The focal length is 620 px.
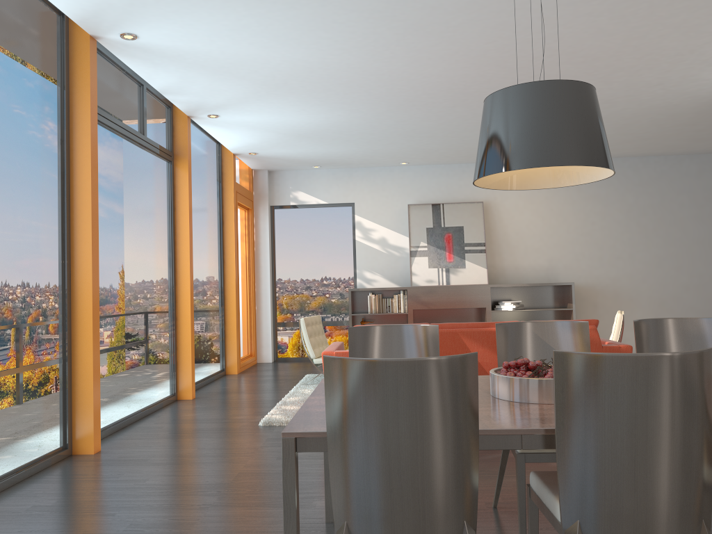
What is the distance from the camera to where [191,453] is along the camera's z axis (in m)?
4.49

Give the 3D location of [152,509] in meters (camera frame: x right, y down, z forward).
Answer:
(-1.11, 1.35, 3.35)

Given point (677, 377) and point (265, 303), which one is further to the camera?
point (265, 303)

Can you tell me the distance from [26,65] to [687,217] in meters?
9.40

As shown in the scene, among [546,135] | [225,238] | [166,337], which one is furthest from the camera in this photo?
[225,238]

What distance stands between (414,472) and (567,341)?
173 centimetres

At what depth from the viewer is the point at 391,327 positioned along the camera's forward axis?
335 cm

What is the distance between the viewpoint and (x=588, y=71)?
5.80 meters

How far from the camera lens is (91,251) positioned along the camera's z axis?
4.61 m

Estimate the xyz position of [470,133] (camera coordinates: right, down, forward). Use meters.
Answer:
(1.49, -1.68, 8.04)

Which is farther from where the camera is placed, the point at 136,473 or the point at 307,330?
the point at 307,330

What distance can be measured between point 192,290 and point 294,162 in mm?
3402

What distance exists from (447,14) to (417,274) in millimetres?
5583

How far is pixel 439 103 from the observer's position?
264 inches

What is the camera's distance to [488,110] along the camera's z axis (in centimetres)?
252

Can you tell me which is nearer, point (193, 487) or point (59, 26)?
point (193, 487)

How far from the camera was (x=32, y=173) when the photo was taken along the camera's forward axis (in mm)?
4207

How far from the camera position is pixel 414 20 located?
181 inches

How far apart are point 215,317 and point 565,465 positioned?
7.04 m

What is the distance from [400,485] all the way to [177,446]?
3.35 m

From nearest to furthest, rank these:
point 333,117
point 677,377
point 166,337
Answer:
point 677,377 < point 166,337 < point 333,117

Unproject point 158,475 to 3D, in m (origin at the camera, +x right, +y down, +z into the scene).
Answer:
(-1.27, 1.38, 3.98)

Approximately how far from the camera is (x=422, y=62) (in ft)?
17.9
